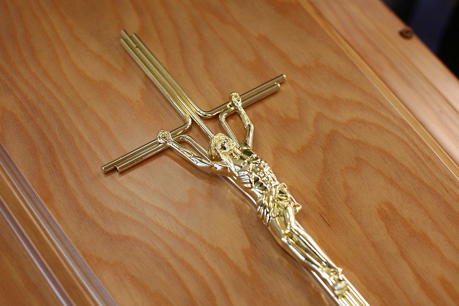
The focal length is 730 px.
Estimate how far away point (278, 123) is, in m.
0.607
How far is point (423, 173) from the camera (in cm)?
57.6
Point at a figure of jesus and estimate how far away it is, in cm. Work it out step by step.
Position in the image: (265, 197)
Endpoints: (166, 130), (359, 303)
Apparent size = √((359 - 166)² + (303 - 130)²) = 259 px
Real size ≈ 19.4 cm
Depth = focal length · real size / apparent size = 730 · 19.4 / 259 = 54.7 cm
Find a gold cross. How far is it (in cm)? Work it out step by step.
Position in the image: (176, 101)
Endpoints: (103, 166), (284, 76)
Apparent size = √((284 - 103)² + (166 - 76)²) = 202 px
Real size ≈ 17.0 cm
Depth = focal length · real size / apparent size = 730 · 17.0 / 202 = 61.4 cm
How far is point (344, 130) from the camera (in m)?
0.601
